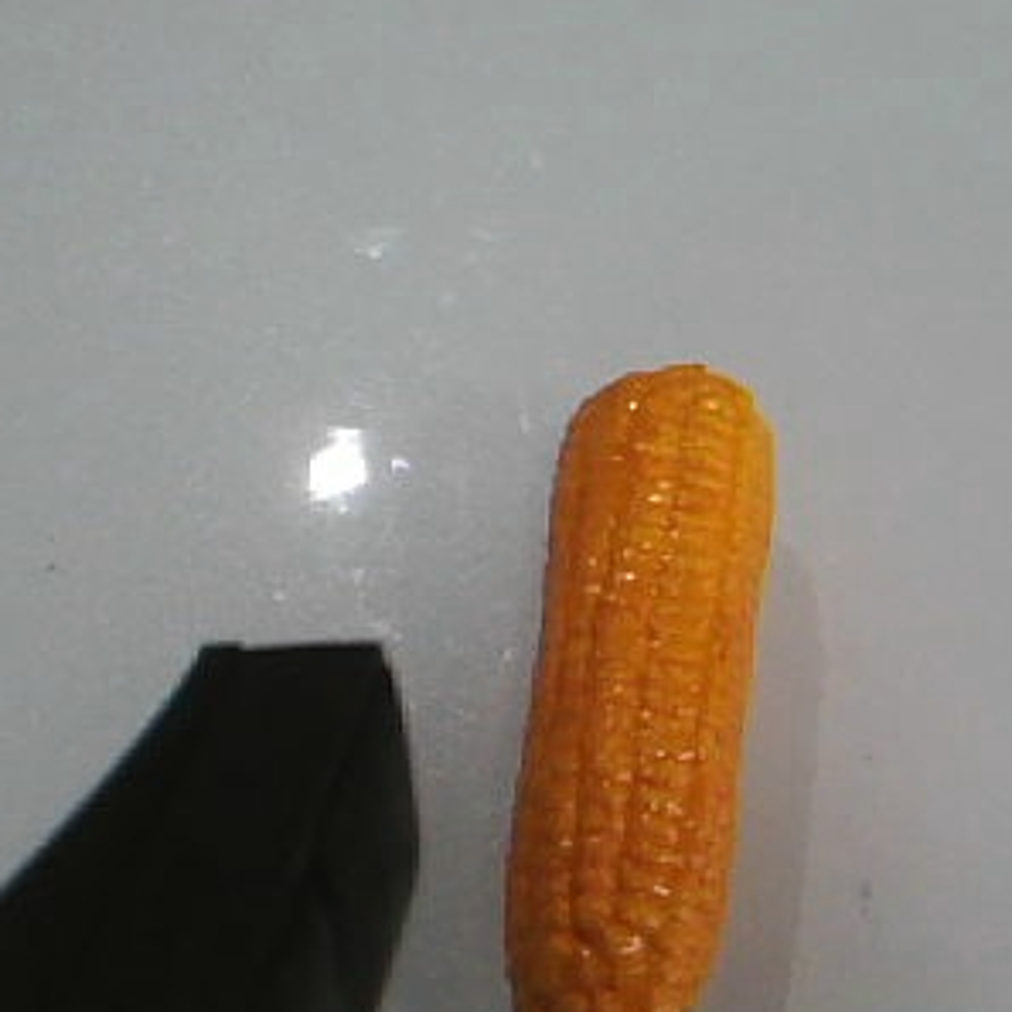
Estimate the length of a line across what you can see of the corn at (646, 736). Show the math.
Real size ~ 3.9 cm
Edge pixels: (529, 722), (742, 749)
Apparent size = sqrt((742 - 529)**2 + (749 - 722)**2) = 215 px
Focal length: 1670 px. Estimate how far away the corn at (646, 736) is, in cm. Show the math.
Distance = focal length * real size / apparent size = 1670 * 3.9 / 215 = 30.3 cm
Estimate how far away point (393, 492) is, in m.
0.369
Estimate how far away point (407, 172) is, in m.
0.423
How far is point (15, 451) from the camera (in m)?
0.374
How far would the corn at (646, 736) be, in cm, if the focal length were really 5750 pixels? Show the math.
Distance = focal length * real size / apparent size = 5750 * 3.9 / 215 = 104.3 cm
